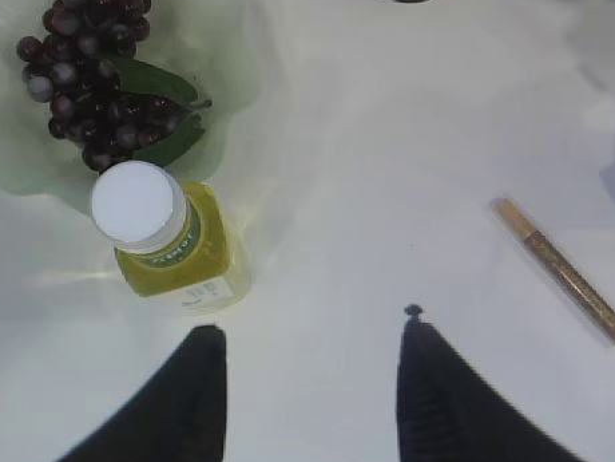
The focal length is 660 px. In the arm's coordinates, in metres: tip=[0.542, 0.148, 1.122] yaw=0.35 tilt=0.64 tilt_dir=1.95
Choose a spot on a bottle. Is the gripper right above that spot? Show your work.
Bottle: pixel (163, 240)
Spot straight below the gripper: (315, 376)
Error right in the image ≈ -0.070 m
Error up in the image ≈ 0.060 m
Image right, in the arm's axes = (cos(yaw), sin(yaw)) = (cos(0.35), sin(0.35)) = (0.939, 0.343)
Image up, in the arm's axes = (-sin(yaw), cos(yaw)) = (-0.343, 0.939)
Move = error right × image right + error up × image up = -0.070 × (0.939, 0.343) + 0.060 × (-0.343, 0.939) = (-0.086, 0.032) m
New position = tip + move = (0.542, 0.148) + (-0.086, 0.032) = (0.456, 0.180) m
Length of the move = √((-0.086)² + 0.032²) = 0.092 m
Lined up (within 0.02 m)? 0.092 ≥ 0.02, so no
